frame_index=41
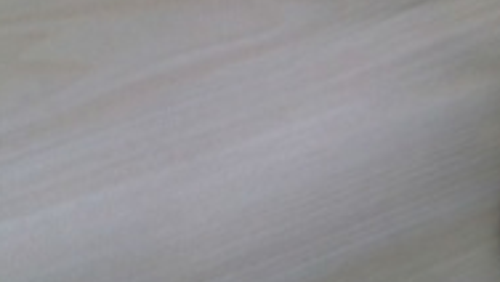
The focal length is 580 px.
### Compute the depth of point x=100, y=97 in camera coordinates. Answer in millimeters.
197 millimeters.

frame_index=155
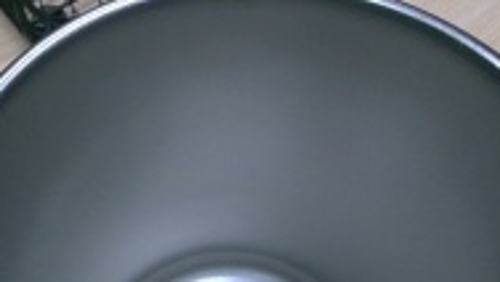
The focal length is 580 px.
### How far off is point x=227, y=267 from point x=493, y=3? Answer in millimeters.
227 millimeters.

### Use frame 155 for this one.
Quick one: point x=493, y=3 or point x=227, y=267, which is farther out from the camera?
Point x=493, y=3.

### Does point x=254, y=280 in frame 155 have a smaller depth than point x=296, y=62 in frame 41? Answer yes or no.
Yes.

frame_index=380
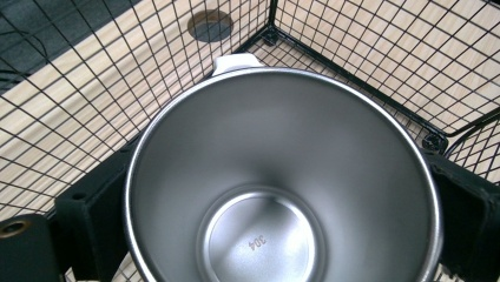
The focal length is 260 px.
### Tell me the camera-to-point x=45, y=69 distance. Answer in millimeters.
244 millimeters.

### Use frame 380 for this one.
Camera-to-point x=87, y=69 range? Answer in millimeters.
246 millimeters.

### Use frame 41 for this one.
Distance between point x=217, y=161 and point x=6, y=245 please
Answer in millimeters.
69 millimeters.

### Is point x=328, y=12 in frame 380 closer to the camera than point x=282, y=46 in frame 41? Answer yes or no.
No.

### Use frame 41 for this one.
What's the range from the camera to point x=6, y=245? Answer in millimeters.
163 millimeters.

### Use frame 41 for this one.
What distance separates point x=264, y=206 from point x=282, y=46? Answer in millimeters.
68 millimeters.

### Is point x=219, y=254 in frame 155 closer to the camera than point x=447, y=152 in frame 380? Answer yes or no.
Yes.

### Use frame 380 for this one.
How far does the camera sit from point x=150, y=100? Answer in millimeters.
234 millimeters.

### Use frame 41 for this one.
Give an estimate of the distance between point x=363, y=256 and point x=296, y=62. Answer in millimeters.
77 millimeters.

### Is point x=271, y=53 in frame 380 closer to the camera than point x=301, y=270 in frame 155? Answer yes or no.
No.

